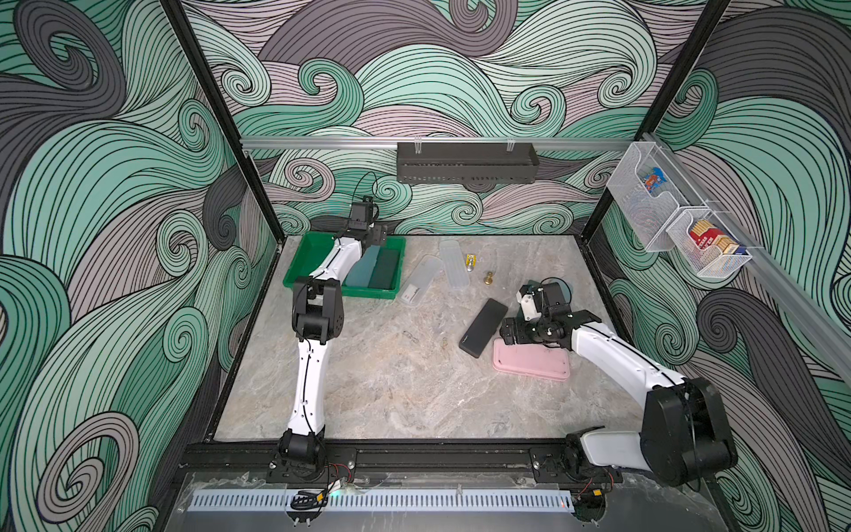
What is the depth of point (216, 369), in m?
0.89
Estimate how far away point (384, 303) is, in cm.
104.3
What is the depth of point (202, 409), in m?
0.84
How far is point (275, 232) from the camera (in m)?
1.23
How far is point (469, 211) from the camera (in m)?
1.20
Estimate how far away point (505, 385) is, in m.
0.87
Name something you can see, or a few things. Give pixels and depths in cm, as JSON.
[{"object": "black pencil case", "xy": [480, 334], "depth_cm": 95.6}, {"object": "frosted clear pencil case", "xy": [424, 274], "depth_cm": 111.9}, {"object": "upright clear pencil case", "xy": [458, 276], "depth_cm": 110.7}, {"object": "yellow small bottle", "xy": [470, 260], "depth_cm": 110.1}]
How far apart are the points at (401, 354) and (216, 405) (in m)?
0.53
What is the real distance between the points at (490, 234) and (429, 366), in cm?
58.9
